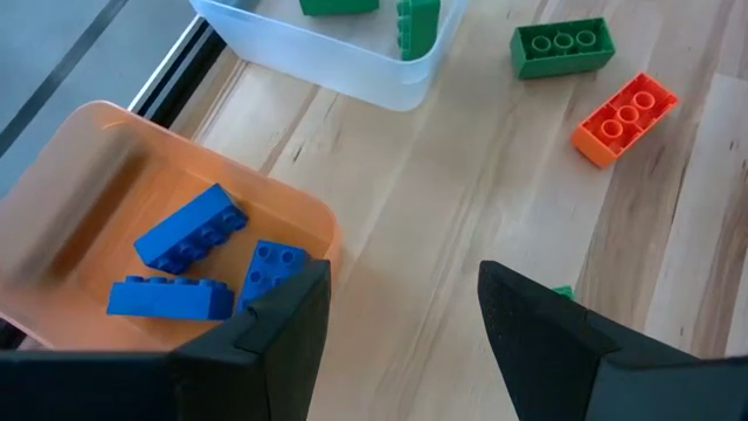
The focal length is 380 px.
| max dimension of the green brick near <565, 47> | 0.068 metres |
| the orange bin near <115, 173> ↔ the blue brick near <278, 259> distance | 0.144 metres |
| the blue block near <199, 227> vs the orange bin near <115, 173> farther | The orange bin |
